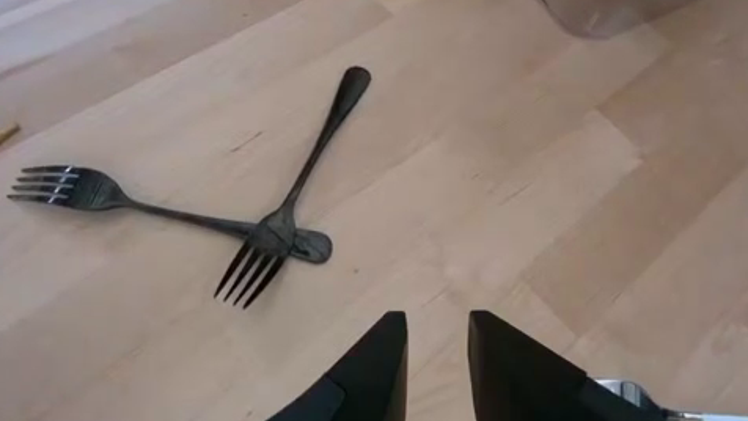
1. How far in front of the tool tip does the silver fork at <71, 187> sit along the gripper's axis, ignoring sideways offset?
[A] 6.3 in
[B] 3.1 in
A
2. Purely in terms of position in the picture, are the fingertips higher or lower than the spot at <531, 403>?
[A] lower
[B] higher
B
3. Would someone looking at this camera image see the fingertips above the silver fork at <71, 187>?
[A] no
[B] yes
A
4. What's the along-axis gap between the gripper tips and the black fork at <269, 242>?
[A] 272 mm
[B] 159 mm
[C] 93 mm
B
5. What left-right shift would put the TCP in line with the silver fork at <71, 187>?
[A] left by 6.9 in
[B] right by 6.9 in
A
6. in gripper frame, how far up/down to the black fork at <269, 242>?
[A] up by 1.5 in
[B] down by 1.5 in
B
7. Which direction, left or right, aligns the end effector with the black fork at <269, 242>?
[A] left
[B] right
A
